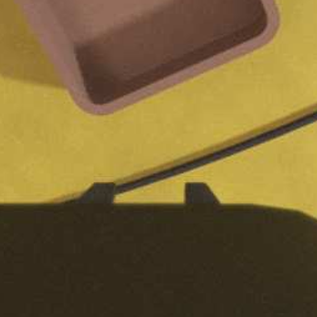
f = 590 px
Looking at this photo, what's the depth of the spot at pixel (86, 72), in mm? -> 372 millimeters.
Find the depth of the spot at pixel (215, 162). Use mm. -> 401 millimeters.
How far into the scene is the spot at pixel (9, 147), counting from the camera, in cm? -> 40.2 centimeters.
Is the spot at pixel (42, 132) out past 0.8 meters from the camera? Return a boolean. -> False
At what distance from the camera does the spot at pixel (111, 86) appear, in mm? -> 376 millimeters.
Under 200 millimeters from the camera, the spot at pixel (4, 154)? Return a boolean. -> False
